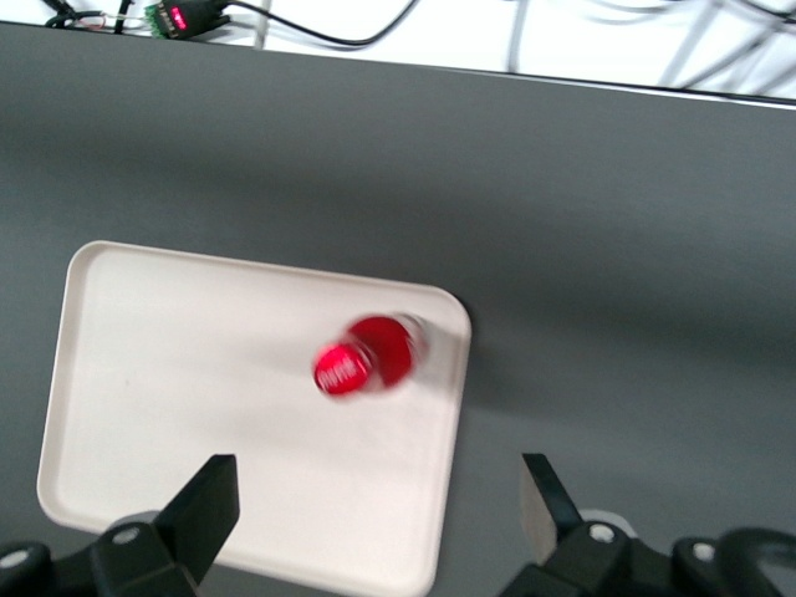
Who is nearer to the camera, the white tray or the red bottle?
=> That's the red bottle.
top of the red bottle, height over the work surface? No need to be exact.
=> It reaches 0.16 metres.
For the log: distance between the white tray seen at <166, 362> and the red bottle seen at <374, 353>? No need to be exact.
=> The distance is about 0.26 metres.
